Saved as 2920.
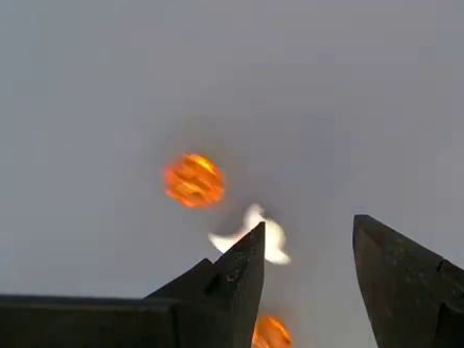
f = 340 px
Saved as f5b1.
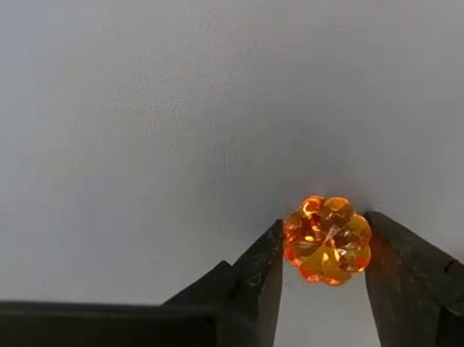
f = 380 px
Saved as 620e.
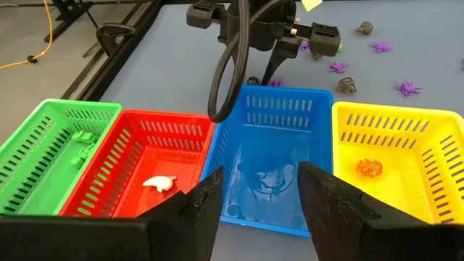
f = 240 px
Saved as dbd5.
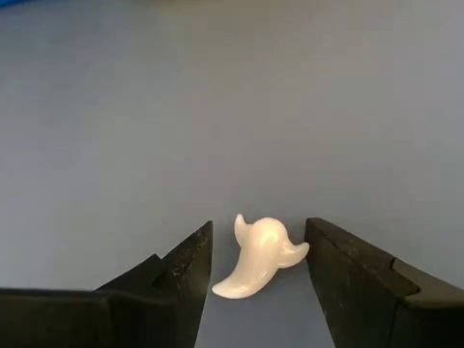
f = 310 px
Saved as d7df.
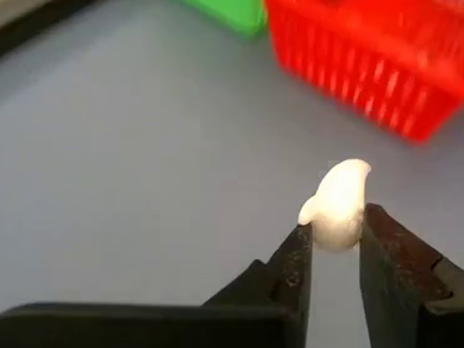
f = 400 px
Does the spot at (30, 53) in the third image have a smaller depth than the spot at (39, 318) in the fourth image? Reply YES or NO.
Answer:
NO
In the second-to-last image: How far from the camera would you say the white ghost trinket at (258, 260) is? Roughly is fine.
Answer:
9 cm
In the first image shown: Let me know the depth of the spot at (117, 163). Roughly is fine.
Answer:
16 cm
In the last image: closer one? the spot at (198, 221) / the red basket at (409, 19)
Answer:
The spot at (198, 221)
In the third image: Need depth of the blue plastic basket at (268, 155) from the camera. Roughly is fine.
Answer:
27 cm
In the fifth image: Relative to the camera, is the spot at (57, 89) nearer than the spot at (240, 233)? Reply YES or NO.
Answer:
NO
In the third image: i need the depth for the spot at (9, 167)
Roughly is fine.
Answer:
26 cm
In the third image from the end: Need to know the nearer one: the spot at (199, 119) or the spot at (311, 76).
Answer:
The spot at (199, 119)
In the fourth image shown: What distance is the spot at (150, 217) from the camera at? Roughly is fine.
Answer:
11 cm
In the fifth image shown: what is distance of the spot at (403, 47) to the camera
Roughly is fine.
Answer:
22 cm
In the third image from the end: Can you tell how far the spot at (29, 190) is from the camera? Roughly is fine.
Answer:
27 cm
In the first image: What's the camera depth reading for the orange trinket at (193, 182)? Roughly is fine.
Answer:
15 cm
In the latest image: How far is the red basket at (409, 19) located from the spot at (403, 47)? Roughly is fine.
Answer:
3 cm
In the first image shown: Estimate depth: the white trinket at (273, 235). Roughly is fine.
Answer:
16 cm
